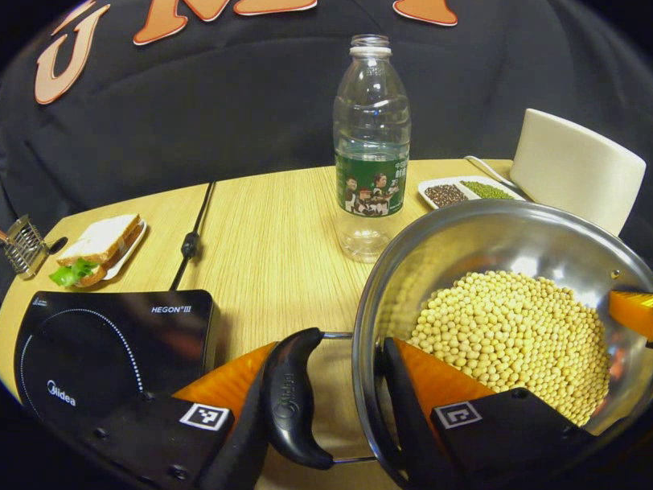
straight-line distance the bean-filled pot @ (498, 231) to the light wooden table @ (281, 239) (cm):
22.7
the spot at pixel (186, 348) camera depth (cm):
12.6
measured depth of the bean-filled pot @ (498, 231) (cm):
18.2
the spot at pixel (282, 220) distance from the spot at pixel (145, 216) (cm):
25.7
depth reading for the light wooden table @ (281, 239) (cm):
29.4
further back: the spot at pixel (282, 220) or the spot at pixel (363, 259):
spot at pixel (282, 220)
